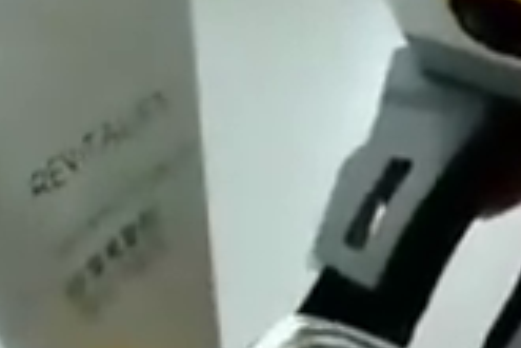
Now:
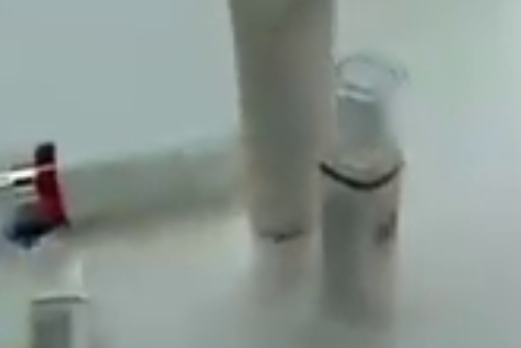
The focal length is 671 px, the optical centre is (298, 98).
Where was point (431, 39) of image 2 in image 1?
[300, 147]
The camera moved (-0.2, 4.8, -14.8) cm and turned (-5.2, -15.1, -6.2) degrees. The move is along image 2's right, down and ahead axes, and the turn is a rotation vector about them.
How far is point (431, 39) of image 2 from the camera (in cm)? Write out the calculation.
Match in image 1: (300, 147)
Lens distortion: small
Without the rotation = (300, 147) rotated by (5.2, 15.1, 6.2) degrees = (478, 96)
Parallax in y = 96 - 39 = 57 px
Pixels from centre = 96 - 98 = -2 px
Depth = (focal length · move down - pixels from centre · move ahead) / parallax = (671 · 4.8 - (-2) · (-14.8)) / 57 = (3220.8 - 29.6) / 57 = 3191.2 / 57 = 56.0 cm
